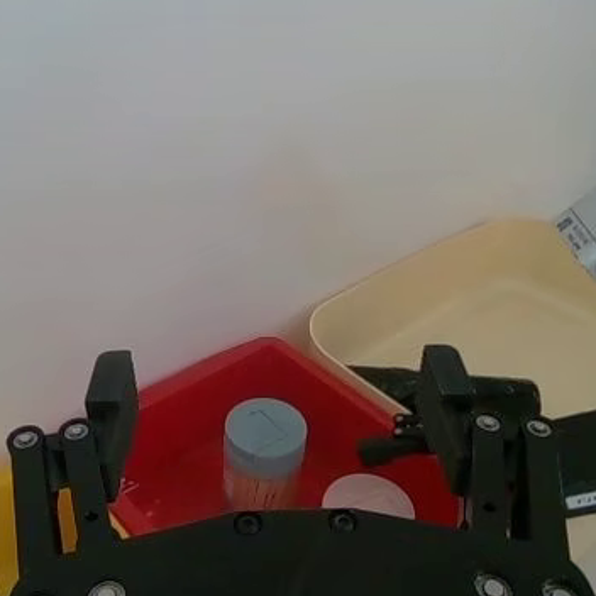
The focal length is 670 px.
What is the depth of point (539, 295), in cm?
76.1
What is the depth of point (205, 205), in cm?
43.0
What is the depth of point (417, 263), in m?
0.65
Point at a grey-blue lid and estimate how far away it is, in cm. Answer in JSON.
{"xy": [266, 429], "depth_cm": 41.4}
